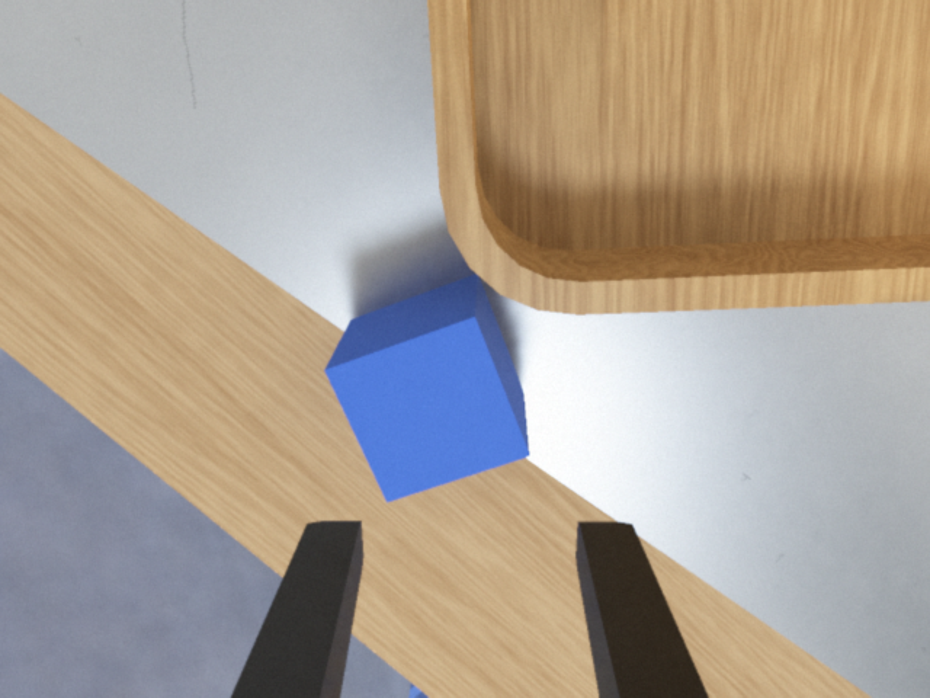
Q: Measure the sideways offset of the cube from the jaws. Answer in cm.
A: 0.9 centimeters left
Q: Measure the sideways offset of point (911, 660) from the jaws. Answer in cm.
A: 14.1 centimeters right
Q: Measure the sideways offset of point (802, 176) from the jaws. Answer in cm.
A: 8.4 centimeters right
